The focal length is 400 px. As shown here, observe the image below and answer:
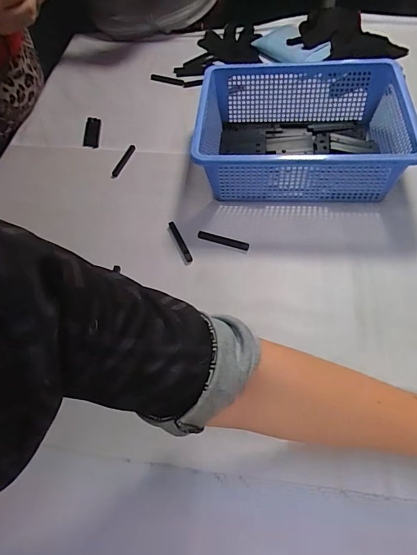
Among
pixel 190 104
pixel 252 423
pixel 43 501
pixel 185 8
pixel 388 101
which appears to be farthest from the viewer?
pixel 185 8

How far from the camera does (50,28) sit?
3.266 ft

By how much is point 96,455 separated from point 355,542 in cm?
26.5

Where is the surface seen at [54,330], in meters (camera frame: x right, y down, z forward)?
(-0.077, 0.027, 0.200)

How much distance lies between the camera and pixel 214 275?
0.542 m

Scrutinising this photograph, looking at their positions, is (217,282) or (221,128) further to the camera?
(221,128)

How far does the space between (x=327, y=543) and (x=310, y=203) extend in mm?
437

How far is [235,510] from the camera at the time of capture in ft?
1.269

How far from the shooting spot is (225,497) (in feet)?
1.290

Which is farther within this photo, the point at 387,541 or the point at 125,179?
the point at 125,179

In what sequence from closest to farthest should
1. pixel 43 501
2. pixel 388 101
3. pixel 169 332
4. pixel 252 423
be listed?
pixel 169 332 → pixel 252 423 → pixel 43 501 → pixel 388 101

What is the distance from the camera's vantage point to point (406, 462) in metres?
0.389

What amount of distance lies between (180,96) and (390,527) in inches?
29.92

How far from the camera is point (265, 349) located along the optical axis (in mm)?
334

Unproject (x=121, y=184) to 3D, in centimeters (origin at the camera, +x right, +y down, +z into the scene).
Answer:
(-15.1, -16.1, 68.5)

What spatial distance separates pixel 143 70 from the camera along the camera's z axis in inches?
34.90

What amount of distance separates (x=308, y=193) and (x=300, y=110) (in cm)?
26.7

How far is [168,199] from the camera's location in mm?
658

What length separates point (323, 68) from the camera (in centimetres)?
65.9

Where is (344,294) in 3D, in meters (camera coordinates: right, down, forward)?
(0.171, 0.022, 0.498)

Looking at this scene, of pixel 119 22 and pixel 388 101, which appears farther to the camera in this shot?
pixel 119 22

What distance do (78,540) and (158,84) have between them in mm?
803

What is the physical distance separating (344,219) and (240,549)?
43.6cm
